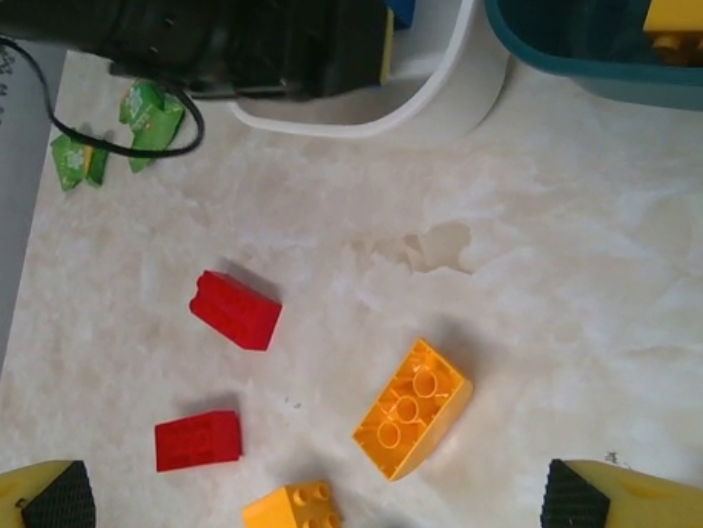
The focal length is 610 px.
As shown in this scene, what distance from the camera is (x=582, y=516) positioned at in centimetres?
8.4

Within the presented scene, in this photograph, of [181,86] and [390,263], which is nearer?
[181,86]

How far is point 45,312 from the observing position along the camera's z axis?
58.7cm

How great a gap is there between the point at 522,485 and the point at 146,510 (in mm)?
292

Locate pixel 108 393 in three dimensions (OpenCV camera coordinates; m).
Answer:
(-0.203, 0.108, 0.491)

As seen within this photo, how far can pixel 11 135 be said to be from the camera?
26.41 inches

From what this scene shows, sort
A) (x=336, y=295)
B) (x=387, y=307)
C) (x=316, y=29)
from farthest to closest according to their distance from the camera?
(x=336, y=295), (x=387, y=307), (x=316, y=29)

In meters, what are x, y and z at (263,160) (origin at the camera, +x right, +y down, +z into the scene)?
(-0.061, -0.072, 0.416)

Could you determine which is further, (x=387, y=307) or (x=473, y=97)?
(x=387, y=307)

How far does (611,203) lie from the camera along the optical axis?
268 millimetres

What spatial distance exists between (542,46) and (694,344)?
0.132 m

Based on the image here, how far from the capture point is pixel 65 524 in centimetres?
8.2

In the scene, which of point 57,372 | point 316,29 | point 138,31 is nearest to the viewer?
point 138,31

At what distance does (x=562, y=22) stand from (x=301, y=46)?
0.121m

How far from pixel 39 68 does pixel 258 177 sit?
1.267 feet

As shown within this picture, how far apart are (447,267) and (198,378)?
20.7 cm

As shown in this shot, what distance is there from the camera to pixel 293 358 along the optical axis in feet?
1.210

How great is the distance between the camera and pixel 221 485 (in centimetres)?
39.0

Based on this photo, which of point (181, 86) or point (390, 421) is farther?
point (390, 421)

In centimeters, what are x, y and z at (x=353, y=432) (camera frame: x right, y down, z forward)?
(0.1, 8.5, 30.6)

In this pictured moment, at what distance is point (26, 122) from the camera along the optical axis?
68.3 centimetres

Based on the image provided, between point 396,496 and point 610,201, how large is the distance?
0.577 feet

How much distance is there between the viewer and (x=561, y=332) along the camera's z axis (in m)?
0.272
